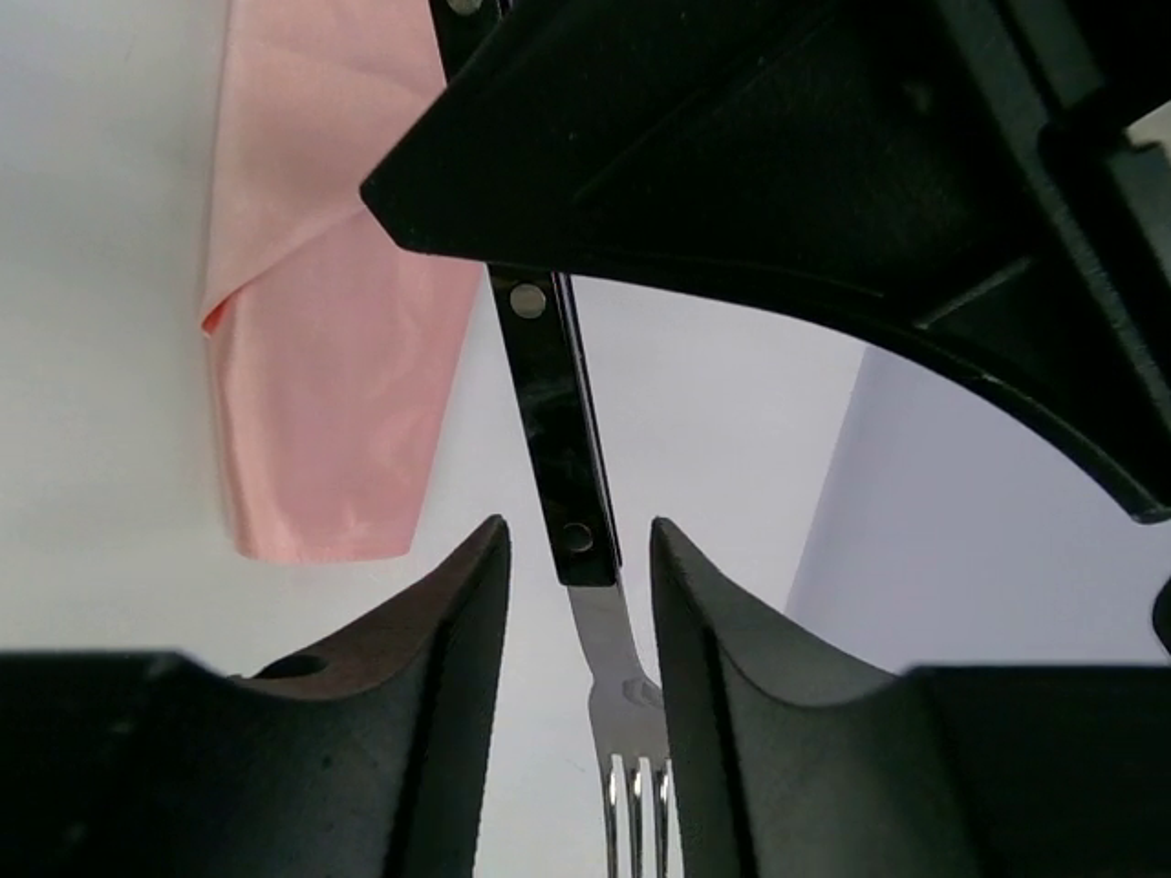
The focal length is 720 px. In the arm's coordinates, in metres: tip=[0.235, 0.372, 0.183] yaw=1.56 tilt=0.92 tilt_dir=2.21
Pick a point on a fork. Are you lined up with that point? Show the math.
Fork: at (562, 441)
Spot straight below the gripper: (268, 379)
Offset right in the picture ≈ -0.011 m (measured in the arm's xy plane; from this camera angle, the point appears right of the landing spot)
Offset up in the picture ≈ 0.024 m (measured in the arm's xy plane; from this camera angle, the point appears below the landing spot)
Picture right, in the arm's axes = (cos(yaw), sin(yaw)) = (cos(1.56), sin(1.56)) = (0.011, 1.000)
Picture up, in the arm's axes = (-sin(yaw), cos(yaw)) = (-1.000, 0.011)
Move = offset right × picture right + offset up × picture up = -0.011 × (0.011, 1.000) + 0.024 × (-1.000, 0.011) = (-0.024, -0.011) m
New position = tip + move = (0.235, 0.372) + (-0.024, -0.011) = (0.211, 0.361) m
Length of the move = √((-0.024)² + (-0.011)²) = 0.026 m
Lined up (within 0.02 m)? 0.026 ≥ 0.02, so no
